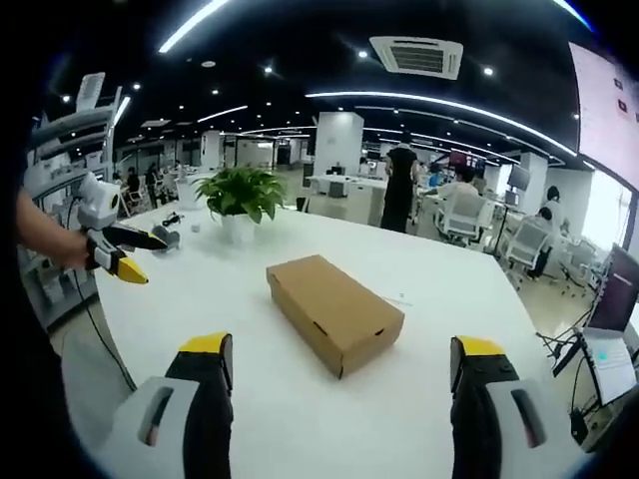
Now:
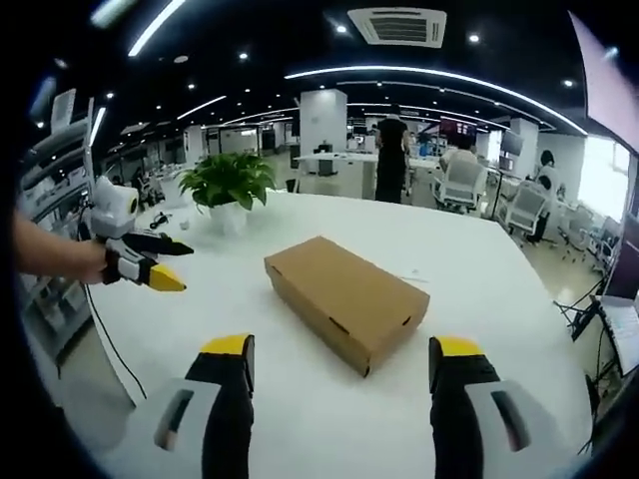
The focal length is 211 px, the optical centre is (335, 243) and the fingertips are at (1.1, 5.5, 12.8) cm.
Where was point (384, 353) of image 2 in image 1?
[359, 360]
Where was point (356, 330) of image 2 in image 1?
[333, 333]
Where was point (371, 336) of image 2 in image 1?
[345, 339]
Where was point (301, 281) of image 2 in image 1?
[294, 290]
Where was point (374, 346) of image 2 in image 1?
[346, 347]
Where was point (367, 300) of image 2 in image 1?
[348, 311]
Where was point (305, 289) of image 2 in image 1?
[296, 297]
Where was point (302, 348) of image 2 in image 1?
[288, 349]
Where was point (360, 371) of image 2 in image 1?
[336, 373]
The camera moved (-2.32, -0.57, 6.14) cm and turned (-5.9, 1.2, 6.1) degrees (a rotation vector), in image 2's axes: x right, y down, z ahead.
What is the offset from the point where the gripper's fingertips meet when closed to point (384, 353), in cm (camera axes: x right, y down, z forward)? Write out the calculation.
Same point in image 1: (359, 360)
Lens distortion: large, but it has little effect on this depth
With the camera's turn undone = (359, 360) rotated by (5.9, -1.2, -6.1) degrees = (364, 330)
Disparity in y = 330 - 353 = -23 px
Pixels from centre = 330 - 243 = 87 px
Depth = (focal length · move down - pixels from centre · move ahead) / disparity = (211 · (-0.57) - 87 · 6.14) / (-23) = (-120.27 - 534.18) / (-23) = -654.45 / (-23) = 28.5 cm
Right of the camera ≈ 7.5 cm
Down from the camera ≈ 16.9 cm
From the fingertips = (right, down, depth) - fingertips = (7.5, 16.9, 28.5) - (1.1, 5.5, 12.8) = (6.4, 11.4, 15.7) cm
Between the fingers? no
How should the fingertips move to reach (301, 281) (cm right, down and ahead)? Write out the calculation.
Same point in image 1: (294, 290)
Lens distortion: small
With the camera's turn undone = (294, 290) rotated by (5.9, -1.2, -6.1) degrees = (294, 272)
Disparity in y = 272 - 281 = -9 px, too small to triangulate
Depth by eye ≈ 35.6 cm
Right of the camera ≈ -6.0 cm
Down from the camera ≈ 6.6 cm
From the fingertips = (right, down, depth) - fingertips = (-6.0, 6.6, 35.6) - (1.1, 5.5, 12.8) = (-7.1, 1.1, 22.8) cm
Between the fingers? no
